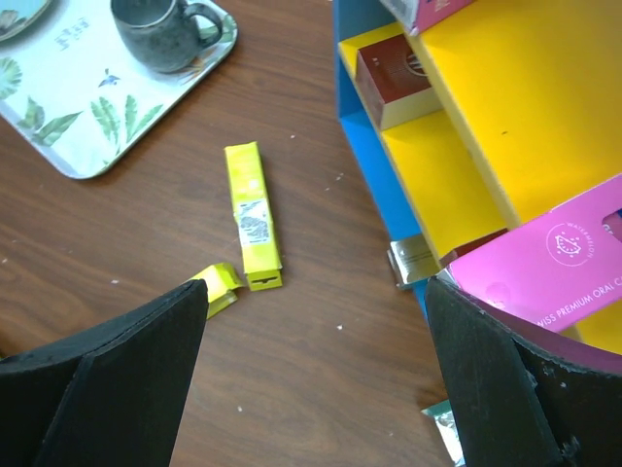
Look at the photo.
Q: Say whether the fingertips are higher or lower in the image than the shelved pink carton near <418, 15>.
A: lower
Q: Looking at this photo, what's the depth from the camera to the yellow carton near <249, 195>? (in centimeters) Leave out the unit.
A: 44.2
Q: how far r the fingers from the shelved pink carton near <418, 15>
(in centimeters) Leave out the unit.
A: 13.8
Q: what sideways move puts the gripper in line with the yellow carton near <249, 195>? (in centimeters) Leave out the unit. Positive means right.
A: -7.9
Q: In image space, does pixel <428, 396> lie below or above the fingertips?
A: below
